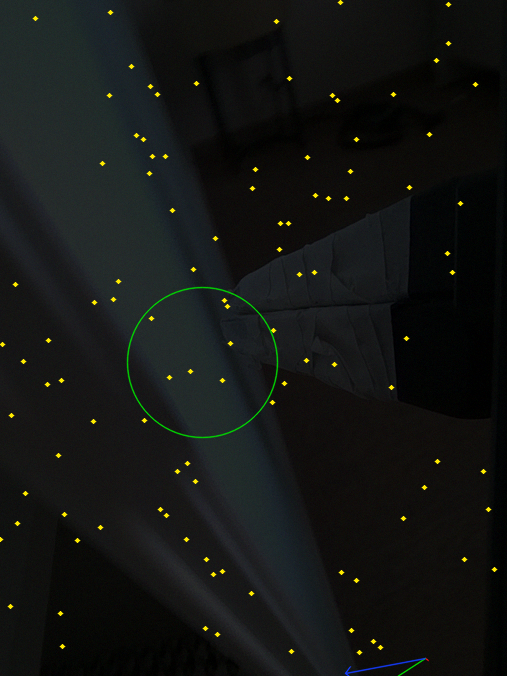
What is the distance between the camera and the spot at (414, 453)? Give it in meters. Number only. 0.79
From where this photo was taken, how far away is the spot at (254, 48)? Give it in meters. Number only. 1.82
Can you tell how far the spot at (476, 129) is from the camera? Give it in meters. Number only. 1.61
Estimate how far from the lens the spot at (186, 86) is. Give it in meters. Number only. 1.92
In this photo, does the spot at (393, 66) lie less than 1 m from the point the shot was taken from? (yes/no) no
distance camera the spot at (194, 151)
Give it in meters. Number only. 2.08
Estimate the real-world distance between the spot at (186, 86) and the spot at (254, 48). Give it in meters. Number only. 0.31
